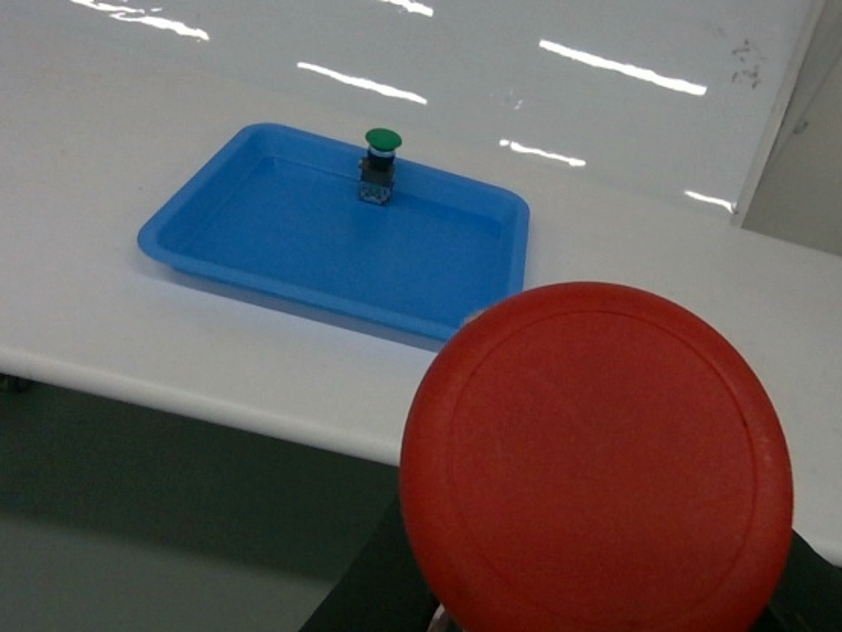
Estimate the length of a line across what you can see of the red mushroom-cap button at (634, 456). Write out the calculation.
Physical size ≈ 4.0 cm
Edge pixels: (401, 456), (787, 456)
Size in the image = 787 - 401 = 386 px
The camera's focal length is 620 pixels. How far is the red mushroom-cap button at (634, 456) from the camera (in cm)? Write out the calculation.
Distance from the camera = focal length * physical size / size in the image = 620 * 4.0 / 386 = 6.4 cm
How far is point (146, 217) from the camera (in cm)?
56.1
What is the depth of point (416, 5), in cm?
78.8
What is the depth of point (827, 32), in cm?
82.2
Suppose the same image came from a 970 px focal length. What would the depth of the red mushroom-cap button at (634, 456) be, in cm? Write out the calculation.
Distance from the camera = focal length * physical size / size in the image = 970 * 4.0 / 386 = 10.1 cm
